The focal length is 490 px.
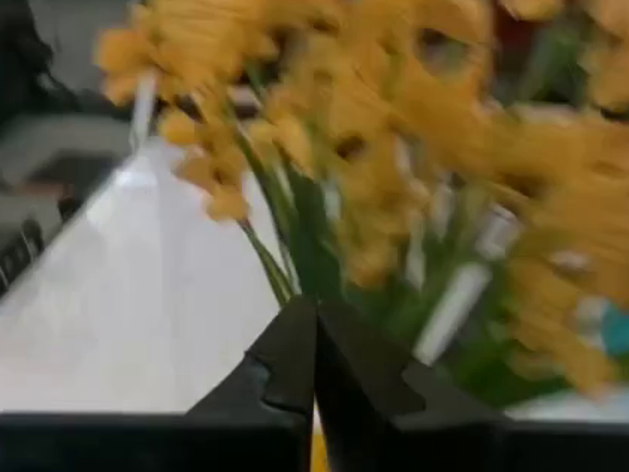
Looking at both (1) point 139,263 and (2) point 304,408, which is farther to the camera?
(1) point 139,263

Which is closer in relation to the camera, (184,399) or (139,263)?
(184,399)

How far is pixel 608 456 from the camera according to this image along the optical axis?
0.038m

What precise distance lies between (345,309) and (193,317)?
33.5 cm

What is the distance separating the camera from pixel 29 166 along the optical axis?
2385 millimetres

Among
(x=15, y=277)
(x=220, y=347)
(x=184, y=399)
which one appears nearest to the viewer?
(x=184, y=399)

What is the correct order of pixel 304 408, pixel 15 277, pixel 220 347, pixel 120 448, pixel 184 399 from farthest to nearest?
pixel 15 277 → pixel 220 347 → pixel 184 399 → pixel 304 408 → pixel 120 448

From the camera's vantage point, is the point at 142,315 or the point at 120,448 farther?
the point at 142,315

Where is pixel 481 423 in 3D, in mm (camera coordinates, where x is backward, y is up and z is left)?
(-40, -15, -13)

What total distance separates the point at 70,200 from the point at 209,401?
565 mm

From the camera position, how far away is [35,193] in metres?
2.160

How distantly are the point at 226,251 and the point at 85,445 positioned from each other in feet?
1.511

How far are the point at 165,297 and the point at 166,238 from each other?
0.096m

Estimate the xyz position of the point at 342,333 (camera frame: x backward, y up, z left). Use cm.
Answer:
(-8.3, -1.7, -0.5)

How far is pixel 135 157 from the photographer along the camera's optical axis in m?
0.653

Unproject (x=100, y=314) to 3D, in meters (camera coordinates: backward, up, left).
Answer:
(-0.398, -0.067, 0.183)

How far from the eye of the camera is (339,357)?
3.09 inches

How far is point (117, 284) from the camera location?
43.2 cm

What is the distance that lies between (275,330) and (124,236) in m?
0.457

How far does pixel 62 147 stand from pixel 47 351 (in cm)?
260.6

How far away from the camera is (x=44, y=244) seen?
47.1cm

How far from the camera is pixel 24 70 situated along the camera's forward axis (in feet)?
2.450

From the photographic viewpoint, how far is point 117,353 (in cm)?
36.6
